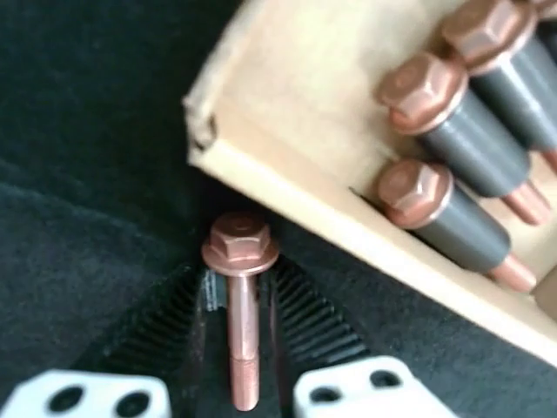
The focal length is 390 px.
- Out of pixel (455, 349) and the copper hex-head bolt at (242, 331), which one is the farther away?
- Pixel (455, 349)
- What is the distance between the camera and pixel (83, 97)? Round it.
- 10 centimetres
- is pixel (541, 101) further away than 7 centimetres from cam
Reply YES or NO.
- YES
